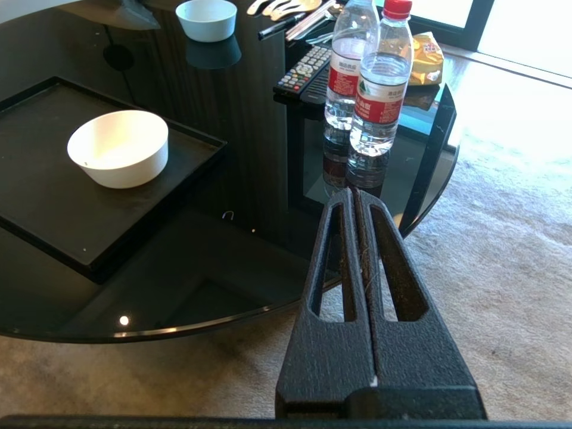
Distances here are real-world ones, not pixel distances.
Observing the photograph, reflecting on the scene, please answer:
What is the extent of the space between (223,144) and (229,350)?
18.38 inches

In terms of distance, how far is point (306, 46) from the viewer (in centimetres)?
79.1

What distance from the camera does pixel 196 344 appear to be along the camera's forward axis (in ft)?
2.734

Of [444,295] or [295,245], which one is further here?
[444,295]

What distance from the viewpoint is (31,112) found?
0.628 metres

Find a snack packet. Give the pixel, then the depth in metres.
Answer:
[427, 59], 0.652 metres

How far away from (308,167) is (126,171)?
0.762 feet

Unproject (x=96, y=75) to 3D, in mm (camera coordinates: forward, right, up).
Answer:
(714, -333, 246)

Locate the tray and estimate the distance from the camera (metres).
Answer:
(12, 173), 0.535 metres

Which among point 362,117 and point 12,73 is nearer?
point 362,117

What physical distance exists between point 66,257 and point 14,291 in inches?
2.14

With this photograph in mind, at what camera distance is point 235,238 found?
1.515ft

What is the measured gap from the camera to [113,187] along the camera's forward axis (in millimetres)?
507

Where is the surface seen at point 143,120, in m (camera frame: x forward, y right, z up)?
(0.544, -0.193, 0.128)

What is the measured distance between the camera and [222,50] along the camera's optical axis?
784mm

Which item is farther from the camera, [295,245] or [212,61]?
[212,61]

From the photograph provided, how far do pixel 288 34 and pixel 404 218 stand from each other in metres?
0.533

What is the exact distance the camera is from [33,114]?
625 millimetres

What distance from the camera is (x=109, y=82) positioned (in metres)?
0.699
